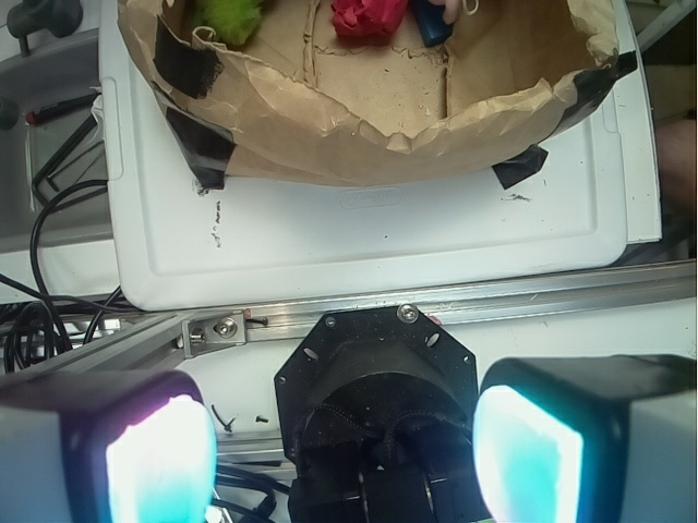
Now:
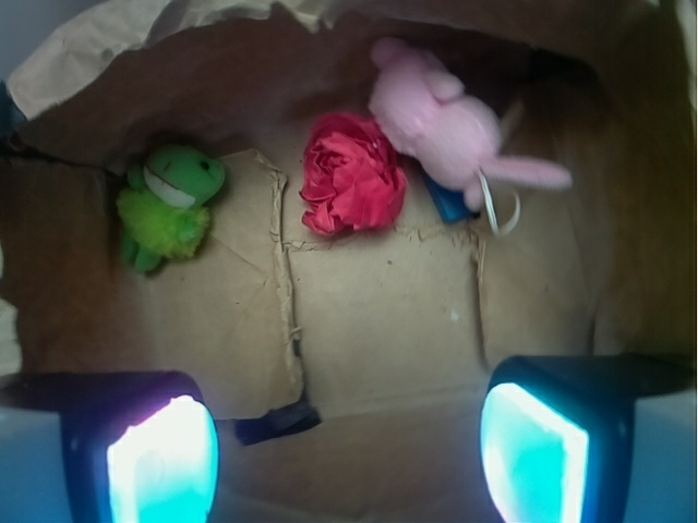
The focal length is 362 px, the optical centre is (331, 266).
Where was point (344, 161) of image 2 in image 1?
out of view
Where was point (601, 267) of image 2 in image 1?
[524, 84]
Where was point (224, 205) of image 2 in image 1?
[269, 14]
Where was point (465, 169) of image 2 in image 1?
out of view
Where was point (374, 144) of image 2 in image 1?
out of view
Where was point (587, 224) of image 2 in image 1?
[518, 57]
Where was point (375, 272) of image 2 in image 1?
[376, 76]
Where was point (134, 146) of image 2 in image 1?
out of view
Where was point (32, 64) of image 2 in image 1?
out of view
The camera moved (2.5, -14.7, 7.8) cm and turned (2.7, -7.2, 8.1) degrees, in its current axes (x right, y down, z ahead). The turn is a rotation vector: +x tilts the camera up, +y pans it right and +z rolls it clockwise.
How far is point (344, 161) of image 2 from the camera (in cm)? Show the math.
Match in image 1: out of view, so can't triangulate
Depth by eye ≈ 15.5 cm
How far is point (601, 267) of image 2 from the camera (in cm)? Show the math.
Match in image 1: (524, 84)
Lens distortion: too large to triangulate
Depth by eye ≈ 16.9 cm
